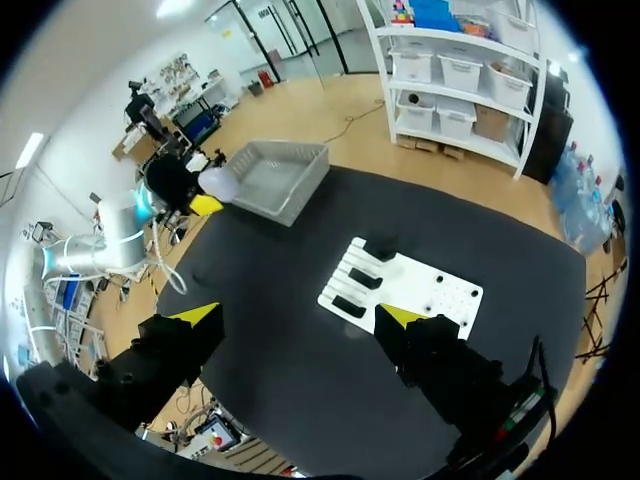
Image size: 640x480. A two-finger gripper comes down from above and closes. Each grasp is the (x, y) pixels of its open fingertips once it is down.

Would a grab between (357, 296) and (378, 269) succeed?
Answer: Yes

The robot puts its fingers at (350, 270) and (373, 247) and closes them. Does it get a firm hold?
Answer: No

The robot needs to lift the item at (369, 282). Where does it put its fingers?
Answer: [[361, 291], [371, 272]]

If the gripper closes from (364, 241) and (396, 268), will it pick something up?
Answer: Yes

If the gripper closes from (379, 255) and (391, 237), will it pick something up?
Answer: No

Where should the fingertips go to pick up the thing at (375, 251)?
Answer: [[374, 264], [386, 244]]

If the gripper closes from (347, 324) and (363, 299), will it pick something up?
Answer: Yes

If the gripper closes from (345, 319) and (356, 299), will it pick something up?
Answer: Yes

